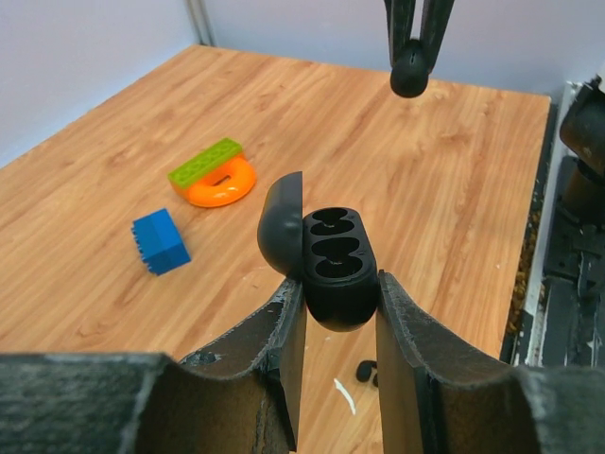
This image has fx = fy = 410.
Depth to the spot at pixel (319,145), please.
58.4 centimeters.
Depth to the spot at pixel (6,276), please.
48.4 centimeters.
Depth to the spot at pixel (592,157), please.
34.3 centimeters.
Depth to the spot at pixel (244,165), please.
54.3 centimeters.
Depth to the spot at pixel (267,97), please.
69.5 centimeters.
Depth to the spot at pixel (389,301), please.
10.8 centimeters.
